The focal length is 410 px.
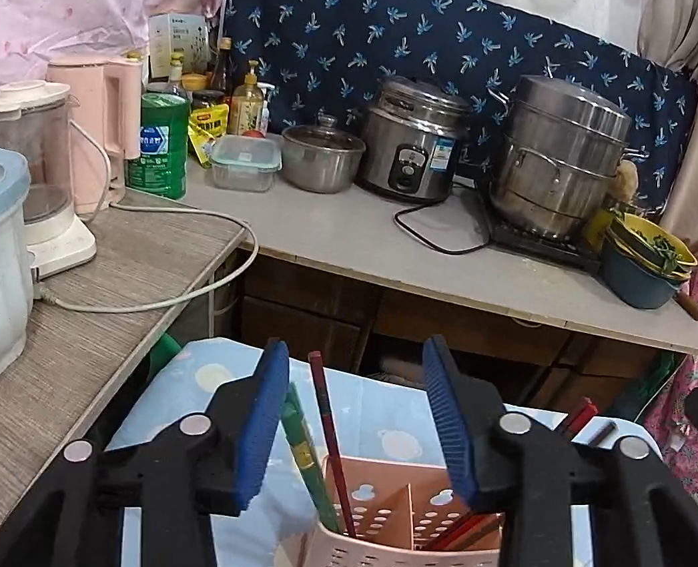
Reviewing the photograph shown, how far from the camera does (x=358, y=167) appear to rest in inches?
36.65

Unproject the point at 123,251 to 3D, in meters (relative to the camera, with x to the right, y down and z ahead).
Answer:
(-0.311, -0.037, 0.506)

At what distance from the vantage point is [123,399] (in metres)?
0.420

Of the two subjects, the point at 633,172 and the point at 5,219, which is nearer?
the point at 5,219

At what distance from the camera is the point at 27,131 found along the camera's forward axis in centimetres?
34.8

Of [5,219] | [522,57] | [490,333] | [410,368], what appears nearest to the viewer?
[5,219]

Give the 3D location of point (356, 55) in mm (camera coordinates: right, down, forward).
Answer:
(18, -621, 1001)

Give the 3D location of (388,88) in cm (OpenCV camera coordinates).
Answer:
(8.7, -42.3, 82.0)

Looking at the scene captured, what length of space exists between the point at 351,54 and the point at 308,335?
752 mm

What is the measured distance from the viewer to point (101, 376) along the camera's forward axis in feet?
1.111

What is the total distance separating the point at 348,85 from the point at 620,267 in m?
0.851

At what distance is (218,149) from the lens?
79.0cm

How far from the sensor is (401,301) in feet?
2.534

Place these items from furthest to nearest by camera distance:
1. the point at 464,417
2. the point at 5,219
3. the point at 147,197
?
1. the point at 147,197
2. the point at 5,219
3. the point at 464,417

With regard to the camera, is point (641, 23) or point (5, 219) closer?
point (5, 219)

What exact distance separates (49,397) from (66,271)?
20.3 centimetres

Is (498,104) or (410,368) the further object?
(410,368)

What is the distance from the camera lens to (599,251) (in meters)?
0.827

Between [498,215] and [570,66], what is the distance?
1.708 ft

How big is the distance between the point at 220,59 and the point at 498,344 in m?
0.956

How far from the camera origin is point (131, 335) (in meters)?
0.393

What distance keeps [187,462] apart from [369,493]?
0.234 metres

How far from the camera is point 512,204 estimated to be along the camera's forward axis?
2.688 feet
